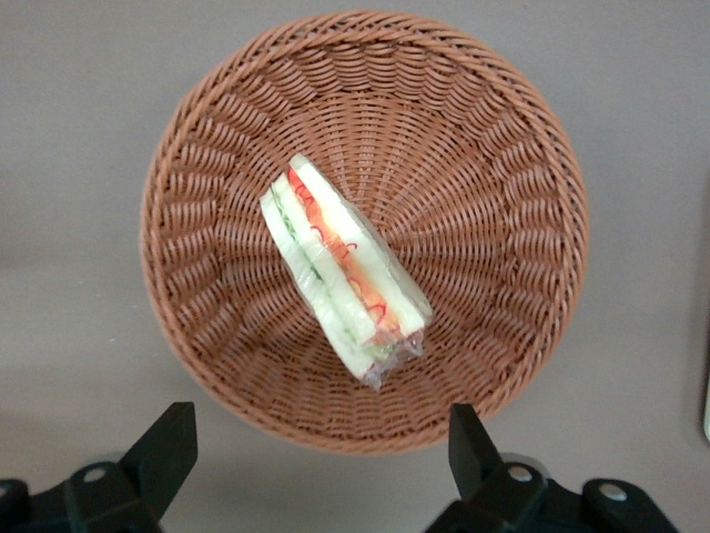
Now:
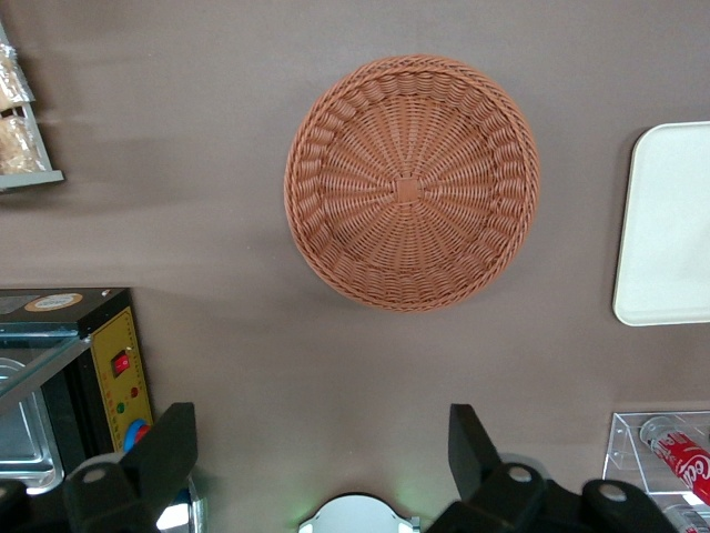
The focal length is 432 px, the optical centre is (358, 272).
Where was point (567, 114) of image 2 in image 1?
[623, 121]
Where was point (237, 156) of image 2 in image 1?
[85, 195]
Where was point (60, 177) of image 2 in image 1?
out of view
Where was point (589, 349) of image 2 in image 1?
[668, 494]
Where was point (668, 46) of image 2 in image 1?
out of view
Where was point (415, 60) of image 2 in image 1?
[357, 21]
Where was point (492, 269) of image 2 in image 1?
[508, 381]
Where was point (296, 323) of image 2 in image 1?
hidden
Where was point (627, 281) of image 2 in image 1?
out of view
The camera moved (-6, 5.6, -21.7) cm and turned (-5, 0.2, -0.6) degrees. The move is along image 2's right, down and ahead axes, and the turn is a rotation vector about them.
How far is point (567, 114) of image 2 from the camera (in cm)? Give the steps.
Same point in image 1: (623, 121)
Lens distortion: small
With the camera's turn undone = (623, 121) rotated by (5, -0.2, 0.6) degrees = (632, 81)
Shift in x = 632 - 567 = 65 px
Pixels from centre = 632 - 358 = 274 px
Depth = (focal length × move right - pixels from centre × move ahead) / shift = (432 × (-6) - 274 × (-21.7)) / 65 = (-2592 - (-5945.8)) / 65 = 3353.8 / 65 = 51.6 cm
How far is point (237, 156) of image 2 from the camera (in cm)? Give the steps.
Same point in image 1: (85, 195)
Lens distortion: small
With the camera's turn undone = (85, 195) rotated by (5, -0.2, 0.6) degrees = (78, 152)
Shift in x = 78 - 237 = -159 px
Pixels from centre = 78 - 358 = -280 px
Depth = (focal length × move right - pixels from centre × move ahead) / shift = (432 × (-6) - (-280) × (-21.7)) / (-159) = (-2592 - 6076) / (-159) = -8668 / (-159) = 54.5 cm
